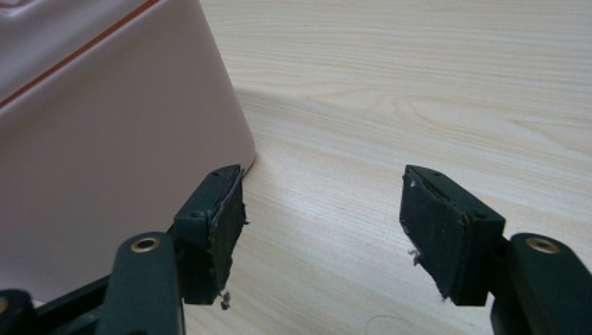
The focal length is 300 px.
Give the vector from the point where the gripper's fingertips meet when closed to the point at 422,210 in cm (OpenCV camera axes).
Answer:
(2.7, 0.6, -2.6)

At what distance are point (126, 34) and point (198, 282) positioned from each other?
0.10 metres

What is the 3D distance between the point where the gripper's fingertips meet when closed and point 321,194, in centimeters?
9.3

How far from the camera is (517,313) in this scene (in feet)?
0.20

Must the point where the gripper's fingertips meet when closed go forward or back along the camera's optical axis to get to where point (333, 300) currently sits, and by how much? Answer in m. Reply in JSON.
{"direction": "forward", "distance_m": 0.048}

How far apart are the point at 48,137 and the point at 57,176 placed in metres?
0.01

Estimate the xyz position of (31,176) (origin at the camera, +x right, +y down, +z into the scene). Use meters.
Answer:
(-0.090, 0.003, 0.103)

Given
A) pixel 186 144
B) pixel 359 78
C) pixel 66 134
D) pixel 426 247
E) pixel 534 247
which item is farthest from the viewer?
pixel 359 78

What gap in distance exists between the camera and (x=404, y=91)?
0.25 m

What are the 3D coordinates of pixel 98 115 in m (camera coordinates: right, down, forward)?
(-0.076, -0.020, 0.116)

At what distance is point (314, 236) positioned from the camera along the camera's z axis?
186 millimetres

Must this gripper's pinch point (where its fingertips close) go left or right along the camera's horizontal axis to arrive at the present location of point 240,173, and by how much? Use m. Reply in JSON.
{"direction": "left", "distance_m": 0.026}

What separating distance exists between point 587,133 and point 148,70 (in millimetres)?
260

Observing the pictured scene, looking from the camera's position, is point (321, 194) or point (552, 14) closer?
point (321, 194)

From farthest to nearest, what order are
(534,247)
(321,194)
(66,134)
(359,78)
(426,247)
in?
(359,78) → (321,194) → (66,134) → (426,247) → (534,247)

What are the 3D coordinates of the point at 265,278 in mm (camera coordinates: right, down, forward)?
(-17, 64, 175)

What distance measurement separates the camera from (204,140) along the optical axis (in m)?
0.17

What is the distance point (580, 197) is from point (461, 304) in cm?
15.4

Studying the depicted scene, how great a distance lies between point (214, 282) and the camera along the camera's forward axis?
0.240 ft

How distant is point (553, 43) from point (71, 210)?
1.166 ft

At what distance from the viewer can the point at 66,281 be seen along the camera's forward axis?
111 mm

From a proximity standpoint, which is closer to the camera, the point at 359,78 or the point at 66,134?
the point at 66,134

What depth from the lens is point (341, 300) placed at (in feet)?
0.52

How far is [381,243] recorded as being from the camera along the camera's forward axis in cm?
17.5

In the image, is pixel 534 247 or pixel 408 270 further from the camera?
pixel 408 270

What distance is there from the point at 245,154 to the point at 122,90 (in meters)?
0.10

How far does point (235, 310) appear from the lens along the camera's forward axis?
0.17 m
